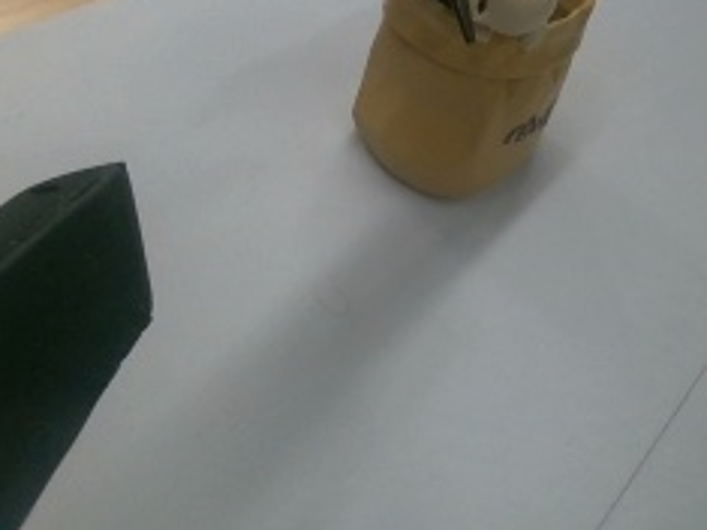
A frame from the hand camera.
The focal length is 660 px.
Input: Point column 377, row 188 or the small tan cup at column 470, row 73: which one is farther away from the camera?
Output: point column 377, row 188
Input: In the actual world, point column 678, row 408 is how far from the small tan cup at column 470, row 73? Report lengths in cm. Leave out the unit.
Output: 13.5
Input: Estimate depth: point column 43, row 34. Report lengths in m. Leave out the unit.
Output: 0.292
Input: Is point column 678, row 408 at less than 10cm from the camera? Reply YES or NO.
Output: NO.
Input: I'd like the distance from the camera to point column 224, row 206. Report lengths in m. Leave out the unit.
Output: 0.247
